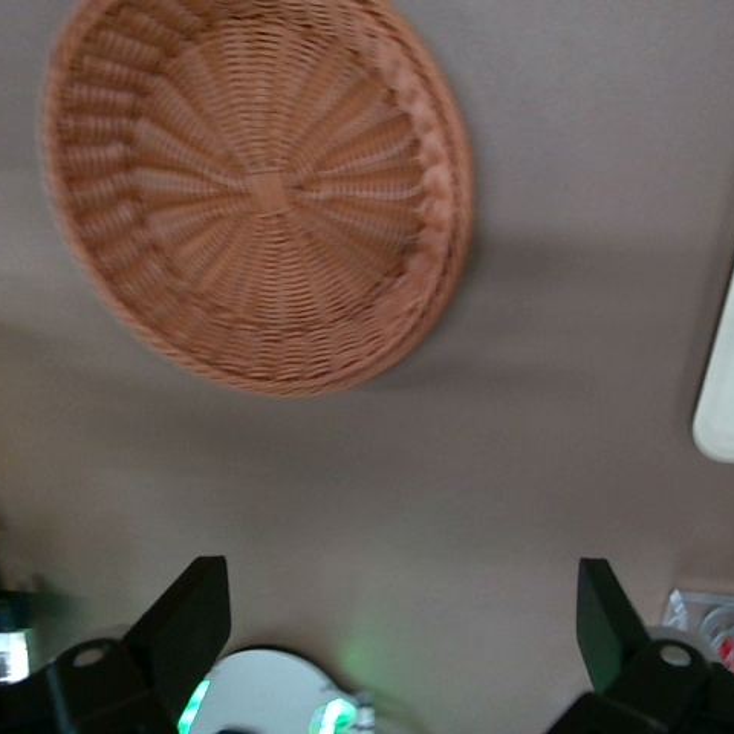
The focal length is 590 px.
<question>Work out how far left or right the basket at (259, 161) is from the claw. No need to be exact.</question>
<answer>5in to the left.</answer>
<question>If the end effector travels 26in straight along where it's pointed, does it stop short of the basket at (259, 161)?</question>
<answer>No.</answer>
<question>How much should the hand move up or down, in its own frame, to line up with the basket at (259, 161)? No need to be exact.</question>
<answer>6in up.</answer>
